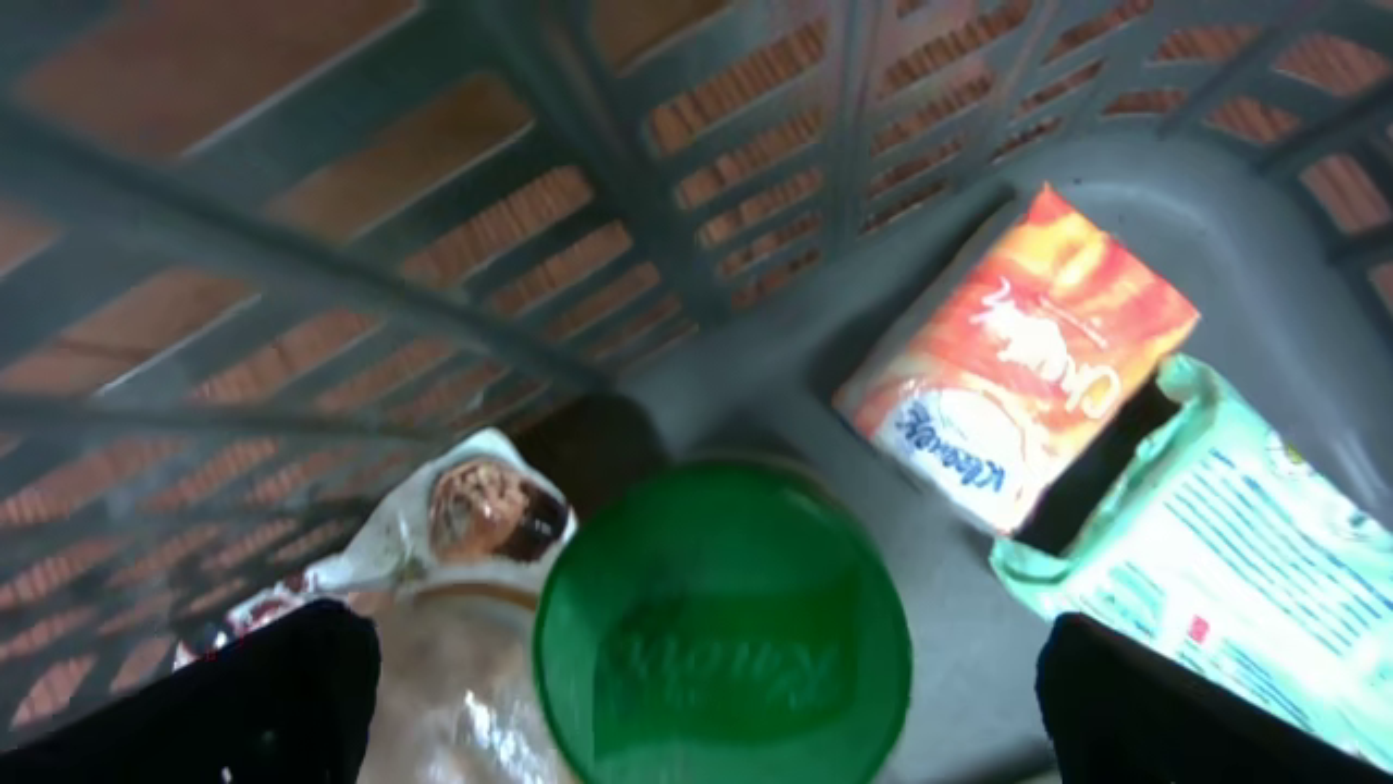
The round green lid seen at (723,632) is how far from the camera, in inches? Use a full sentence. The camera is separated from the round green lid seen at (723,632) by 4.7 in.
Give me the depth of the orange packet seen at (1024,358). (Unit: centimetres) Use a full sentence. From where the picture was taken, the orange packet seen at (1024,358) is about 16.8 cm away.
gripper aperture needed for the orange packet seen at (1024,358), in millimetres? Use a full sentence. Edge to edge, the orange packet seen at (1024,358) spans 72 mm.
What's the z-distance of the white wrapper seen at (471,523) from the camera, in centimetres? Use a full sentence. Along the camera's viewing axis, the white wrapper seen at (471,523) is 18.9 cm out.
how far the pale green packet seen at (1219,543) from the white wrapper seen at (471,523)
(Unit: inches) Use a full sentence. The direct distance between the pale green packet seen at (1219,543) and the white wrapper seen at (471,523) works out to 7.2 in.
